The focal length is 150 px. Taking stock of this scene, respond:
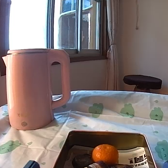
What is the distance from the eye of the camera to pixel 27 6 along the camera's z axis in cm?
118.7

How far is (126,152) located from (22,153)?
8.57 inches

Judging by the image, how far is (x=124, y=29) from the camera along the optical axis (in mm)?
2509

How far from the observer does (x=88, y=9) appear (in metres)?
2.099

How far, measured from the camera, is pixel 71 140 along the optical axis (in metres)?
0.276

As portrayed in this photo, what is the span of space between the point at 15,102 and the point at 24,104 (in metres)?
0.029

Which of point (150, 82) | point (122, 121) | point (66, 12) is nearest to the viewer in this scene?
point (122, 121)

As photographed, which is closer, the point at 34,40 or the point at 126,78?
the point at 34,40

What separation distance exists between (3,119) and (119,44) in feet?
8.057

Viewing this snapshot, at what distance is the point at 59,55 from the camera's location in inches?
15.32

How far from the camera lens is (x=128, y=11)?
2406 mm

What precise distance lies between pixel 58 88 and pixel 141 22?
1869 millimetres

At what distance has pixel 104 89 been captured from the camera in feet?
8.121

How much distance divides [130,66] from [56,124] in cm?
238.4

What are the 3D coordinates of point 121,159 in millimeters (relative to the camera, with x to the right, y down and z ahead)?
(70, 139, 244)

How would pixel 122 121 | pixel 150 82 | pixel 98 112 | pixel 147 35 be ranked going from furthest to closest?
pixel 147 35 → pixel 150 82 → pixel 98 112 → pixel 122 121

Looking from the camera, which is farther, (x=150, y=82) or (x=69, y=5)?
(x=150, y=82)

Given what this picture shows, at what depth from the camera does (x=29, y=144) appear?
11.80 inches

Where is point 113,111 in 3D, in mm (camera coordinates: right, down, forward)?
(90, 82, 435)

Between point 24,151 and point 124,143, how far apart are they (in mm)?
215

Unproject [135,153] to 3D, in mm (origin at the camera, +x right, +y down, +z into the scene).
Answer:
(100, 132, 249)

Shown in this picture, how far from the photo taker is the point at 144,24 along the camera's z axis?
2310 millimetres

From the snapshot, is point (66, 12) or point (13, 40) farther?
point (66, 12)
